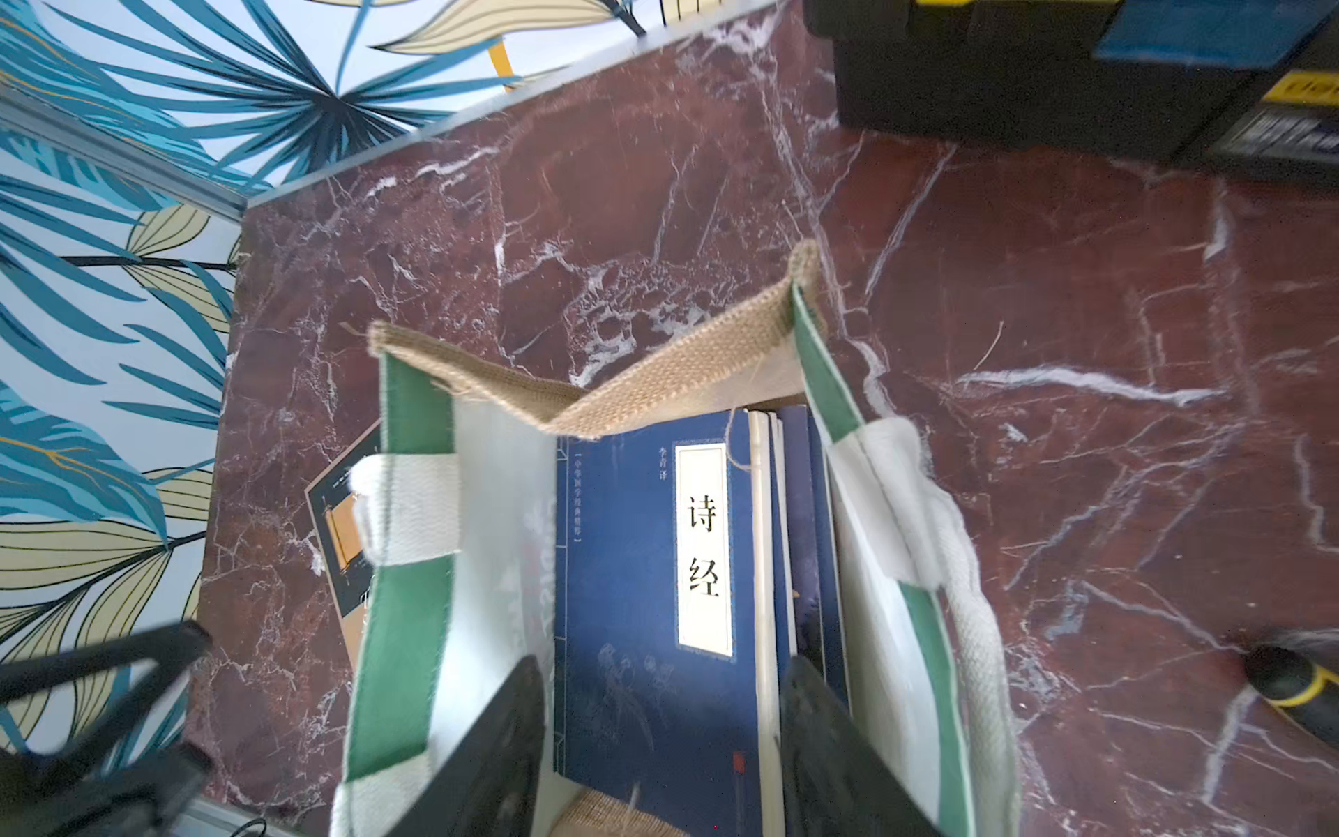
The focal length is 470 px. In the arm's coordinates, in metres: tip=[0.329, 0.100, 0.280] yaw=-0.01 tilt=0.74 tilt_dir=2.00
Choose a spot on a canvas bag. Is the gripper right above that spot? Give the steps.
Canvas bag: pixel (457, 542)
Where the gripper would land: (760, 587)
Offset right in the picture ≈ -0.115 m
Offset up in the picture ≈ 0.018 m
Picture right, in the arm's axes = (cos(yaw), sin(yaw)) = (cos(-0.01), sin(-0.01)) = (1.000, -0.010)
Picture up, in the arm's axes = (-sin(yaw), cos(yaw)) = (0.010, 1.000)
Move = offset right × picture right + offset up × picture up = -0.115 × (1.000, -0.010) + 0.018 × (0.010, 1.000) = (-0.115, 0.019) m
Goal = tip + move = (0.329, 0.100) + (-0.115, 0.019) = (0.214, 0.119) m
Length of the move = √((-0.115)² + 0.019²) = 0.117 m
Lined up (within 0.02 m)? 0.117 ≥ 0.02, so no
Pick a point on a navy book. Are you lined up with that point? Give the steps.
Navy book: pixel (653, 608)
Where the gripper would land: (760, 587)
Offset right in the picture ≈ -0.057 m
Offset up in the picture ≈ -0.015 m
Picture right, in the arm's axes = (cos(yaw), sin(yaw)) = (cos(-0.01), sin(-0.01)) = (1.000, -0.010)
Picture up, in the arm's axes = (-sin(yaw), cos(yaw)) = (0.010, 1.000)
Move = offset right × picture right + offset up × picture up = -0.057 × (1.000, -0.010) + (-0.015) × (0.010, 1.000) = (-0.057, -0.014) m
Goal = tip + move = (0.329, 0.100) + (-0.057, -0.014) = (0.272, 0.086) m
Length of the move = √((-0.057)² + (-0.014)²) = 0.059 m
Lined up (within 0.02 m)? 0.059 ≥ 0.02, so no
